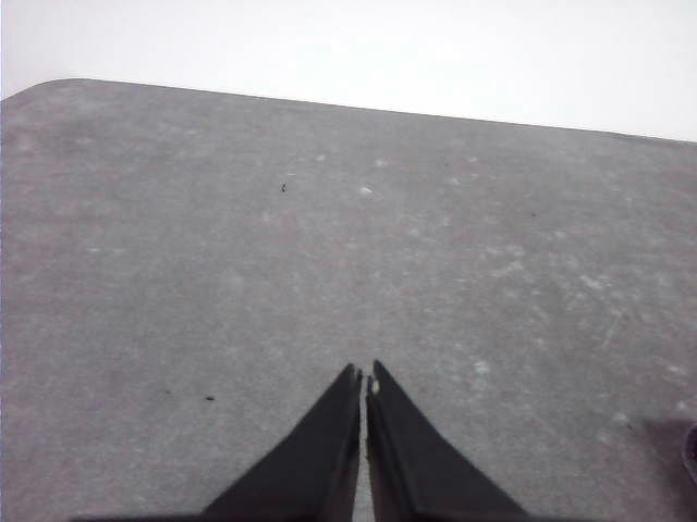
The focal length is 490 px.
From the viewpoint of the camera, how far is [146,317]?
0.982 feet

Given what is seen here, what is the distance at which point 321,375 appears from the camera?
0.900 feet

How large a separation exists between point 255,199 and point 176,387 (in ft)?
0.718

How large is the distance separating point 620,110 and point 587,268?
1.388ft

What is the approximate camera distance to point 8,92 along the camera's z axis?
68.4 cm

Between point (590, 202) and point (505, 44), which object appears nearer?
point (590, 202)

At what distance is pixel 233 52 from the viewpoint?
0.660 m

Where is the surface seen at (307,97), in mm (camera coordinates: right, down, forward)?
(-77, -229, 694)

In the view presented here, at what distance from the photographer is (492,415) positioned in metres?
0.263

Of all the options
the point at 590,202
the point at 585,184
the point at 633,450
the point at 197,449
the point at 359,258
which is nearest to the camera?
the point at 197,449

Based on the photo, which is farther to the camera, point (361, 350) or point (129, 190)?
point (129, 190)

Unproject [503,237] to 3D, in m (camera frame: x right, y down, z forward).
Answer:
(0.123, -0.020, 0.430)

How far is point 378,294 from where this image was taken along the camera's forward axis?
1.124 feet

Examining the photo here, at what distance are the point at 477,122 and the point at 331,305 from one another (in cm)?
47.7

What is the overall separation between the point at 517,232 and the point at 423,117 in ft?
1.039

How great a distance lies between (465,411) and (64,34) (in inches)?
27.28

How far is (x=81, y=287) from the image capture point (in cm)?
31.5

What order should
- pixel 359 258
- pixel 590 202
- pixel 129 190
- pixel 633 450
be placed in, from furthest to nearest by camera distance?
1. pixel 590 202
2. pixel 129 190
3. pixel 359 258
4. pixel 633 450

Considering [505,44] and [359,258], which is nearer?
[359,258]

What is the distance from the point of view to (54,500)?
0.201m

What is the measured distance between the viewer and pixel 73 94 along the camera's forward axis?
62.3 cm

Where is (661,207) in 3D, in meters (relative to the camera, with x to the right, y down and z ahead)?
(0.311, -0.055, 0.518)

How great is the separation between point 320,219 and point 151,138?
0.236 metres
